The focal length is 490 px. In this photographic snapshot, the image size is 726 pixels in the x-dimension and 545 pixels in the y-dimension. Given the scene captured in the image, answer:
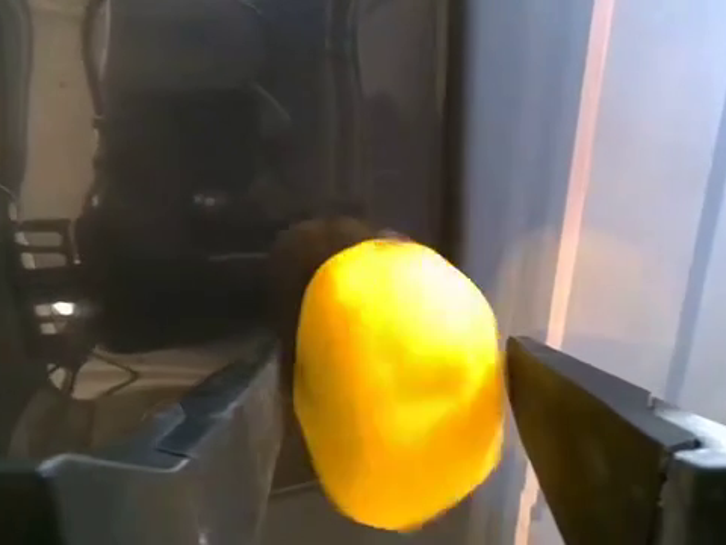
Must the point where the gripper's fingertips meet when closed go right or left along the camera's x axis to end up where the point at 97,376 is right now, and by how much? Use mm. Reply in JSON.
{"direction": "left", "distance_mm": 74}

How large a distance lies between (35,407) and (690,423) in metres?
0.132

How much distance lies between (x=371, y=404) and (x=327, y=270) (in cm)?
2.9

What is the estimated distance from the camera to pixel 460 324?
9.3cm

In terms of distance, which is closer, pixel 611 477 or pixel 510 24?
pixel 611 477

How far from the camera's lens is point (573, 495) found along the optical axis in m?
0.079

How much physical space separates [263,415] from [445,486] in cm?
3.8

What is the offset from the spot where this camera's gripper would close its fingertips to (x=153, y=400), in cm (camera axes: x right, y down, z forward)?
(-5.7, 1.0, 0.1)

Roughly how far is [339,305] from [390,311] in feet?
0.035

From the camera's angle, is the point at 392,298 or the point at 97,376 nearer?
the point at 392,298

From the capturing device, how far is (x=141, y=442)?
0.061 meters

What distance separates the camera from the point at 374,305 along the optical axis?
0.305 feet

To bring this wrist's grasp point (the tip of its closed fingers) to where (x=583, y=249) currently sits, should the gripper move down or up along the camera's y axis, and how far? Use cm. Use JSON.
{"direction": "up", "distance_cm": 2.6}

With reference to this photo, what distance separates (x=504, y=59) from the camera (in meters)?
0.123

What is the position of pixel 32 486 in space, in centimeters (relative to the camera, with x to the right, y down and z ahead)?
(-2.3, 1.5, 3.3)

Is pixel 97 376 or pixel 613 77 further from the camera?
pixel 613 77

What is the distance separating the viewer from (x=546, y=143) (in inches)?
5.26

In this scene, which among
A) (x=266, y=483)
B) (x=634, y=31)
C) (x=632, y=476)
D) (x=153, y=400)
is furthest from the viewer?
(x=634, y=31)

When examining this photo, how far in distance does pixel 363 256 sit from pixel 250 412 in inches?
1.53

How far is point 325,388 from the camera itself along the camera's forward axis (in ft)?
0.313

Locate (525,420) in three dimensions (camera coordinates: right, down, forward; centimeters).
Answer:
(3.1, 2.8, 9.4)

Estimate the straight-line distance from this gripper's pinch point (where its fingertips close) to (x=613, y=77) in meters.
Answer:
0.101

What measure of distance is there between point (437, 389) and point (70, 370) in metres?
0.087

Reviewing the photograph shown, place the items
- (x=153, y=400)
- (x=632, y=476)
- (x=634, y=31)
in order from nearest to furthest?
(x=632, y=476), (x=153, y=400), (x=634, y=31)

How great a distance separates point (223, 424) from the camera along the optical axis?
2.62 inches

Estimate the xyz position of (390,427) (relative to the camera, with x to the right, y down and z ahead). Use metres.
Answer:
(0.005, 0.029, 0.090)

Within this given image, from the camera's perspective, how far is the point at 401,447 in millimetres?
90
